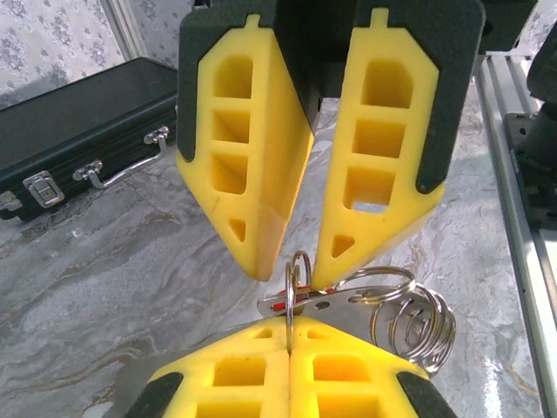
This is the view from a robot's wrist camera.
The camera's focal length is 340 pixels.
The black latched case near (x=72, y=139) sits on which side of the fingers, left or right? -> left
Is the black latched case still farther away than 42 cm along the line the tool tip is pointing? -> No.
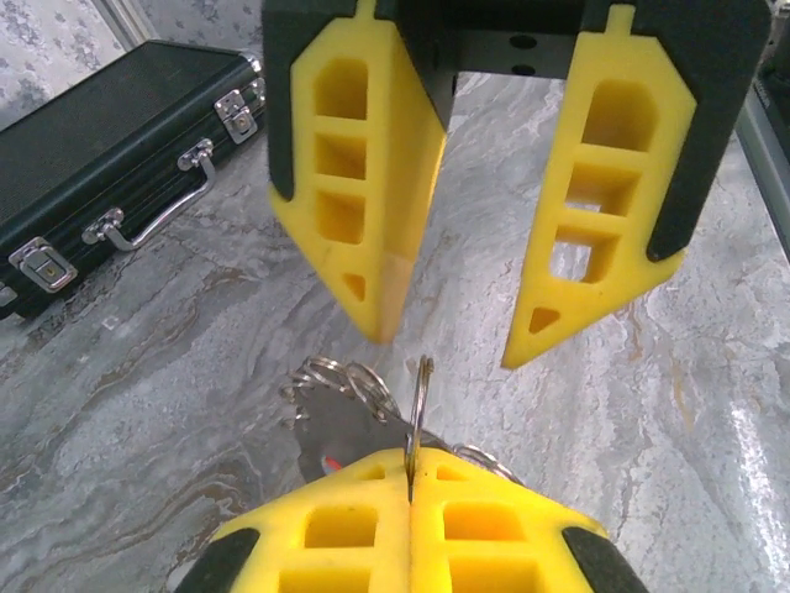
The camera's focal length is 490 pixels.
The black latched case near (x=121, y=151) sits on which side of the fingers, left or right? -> left
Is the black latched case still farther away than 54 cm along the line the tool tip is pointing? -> No.
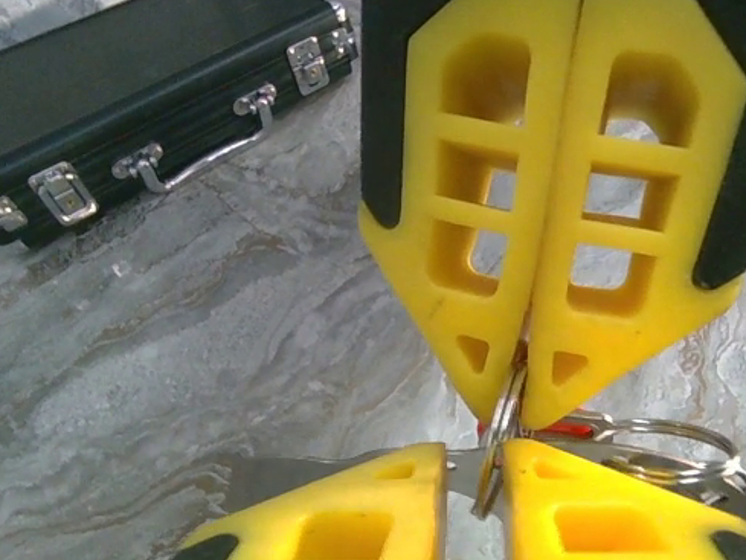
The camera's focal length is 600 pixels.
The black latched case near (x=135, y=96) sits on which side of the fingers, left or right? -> left
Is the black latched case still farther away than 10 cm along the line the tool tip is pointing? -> Yes.
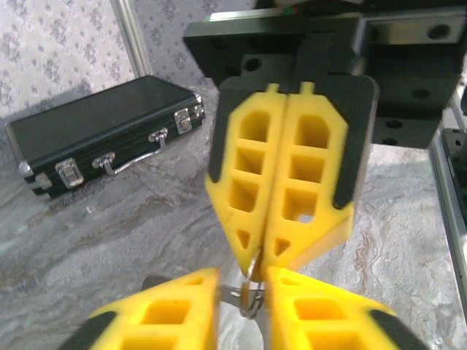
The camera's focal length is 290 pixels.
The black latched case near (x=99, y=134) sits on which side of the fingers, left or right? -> left
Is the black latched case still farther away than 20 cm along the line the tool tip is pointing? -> Yes.
